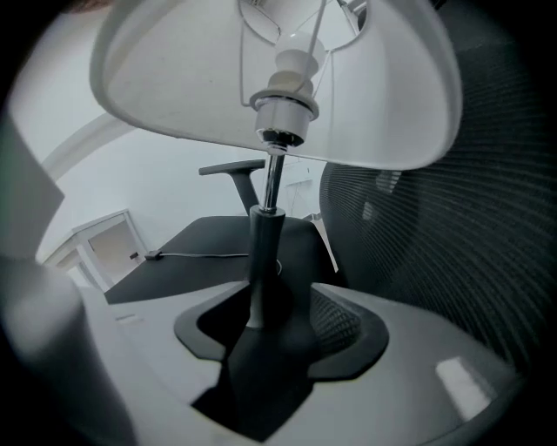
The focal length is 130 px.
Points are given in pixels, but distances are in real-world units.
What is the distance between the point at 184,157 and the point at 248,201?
826mm

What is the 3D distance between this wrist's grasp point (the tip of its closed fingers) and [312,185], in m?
1.294

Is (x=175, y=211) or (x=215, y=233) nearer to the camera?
(x=215, y=233)

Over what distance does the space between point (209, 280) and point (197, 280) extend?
2.6cm

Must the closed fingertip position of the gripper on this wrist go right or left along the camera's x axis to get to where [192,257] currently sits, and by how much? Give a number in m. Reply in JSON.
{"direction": "left", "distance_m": 0.192}

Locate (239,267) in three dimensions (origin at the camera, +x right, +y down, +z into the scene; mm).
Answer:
(-76, 90, 228)

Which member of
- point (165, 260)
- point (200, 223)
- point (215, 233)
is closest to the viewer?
point (165, 260)

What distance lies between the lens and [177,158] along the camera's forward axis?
30.55 inches

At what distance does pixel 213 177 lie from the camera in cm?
94.8

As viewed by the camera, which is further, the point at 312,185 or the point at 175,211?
the point at 312,185

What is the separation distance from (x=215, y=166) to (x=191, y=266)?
311 mm

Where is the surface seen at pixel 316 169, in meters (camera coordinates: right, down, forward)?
(0.336, -0.475, 1.180)

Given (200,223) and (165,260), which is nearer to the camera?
(165,260)

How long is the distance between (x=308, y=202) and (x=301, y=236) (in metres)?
1.079

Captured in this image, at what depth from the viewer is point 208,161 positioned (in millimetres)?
901

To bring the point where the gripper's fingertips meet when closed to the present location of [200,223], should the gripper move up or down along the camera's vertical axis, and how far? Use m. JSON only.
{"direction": "up", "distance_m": 0.039}

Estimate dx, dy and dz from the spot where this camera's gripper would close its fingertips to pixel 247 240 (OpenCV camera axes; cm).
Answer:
(-7.1, -0.3, 19.1)

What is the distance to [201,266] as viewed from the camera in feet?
0.762

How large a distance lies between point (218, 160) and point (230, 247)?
0.931 meters

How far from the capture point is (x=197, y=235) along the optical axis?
340 mm

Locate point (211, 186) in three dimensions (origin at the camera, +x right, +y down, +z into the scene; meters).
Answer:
(-0.555, -0.258, 0.952)

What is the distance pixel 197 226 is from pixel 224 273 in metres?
0.258

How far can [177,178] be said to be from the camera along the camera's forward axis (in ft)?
2.646

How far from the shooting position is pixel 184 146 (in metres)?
0.778

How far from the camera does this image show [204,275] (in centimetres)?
21.4

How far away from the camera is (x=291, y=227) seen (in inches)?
13.09

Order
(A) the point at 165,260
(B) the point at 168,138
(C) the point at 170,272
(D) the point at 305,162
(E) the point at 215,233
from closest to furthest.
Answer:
(C) the point at 170,272, (A) the point at 165,260, (E) the point at 215,233, (B) the point at 168,138, (D) the point at 305,162
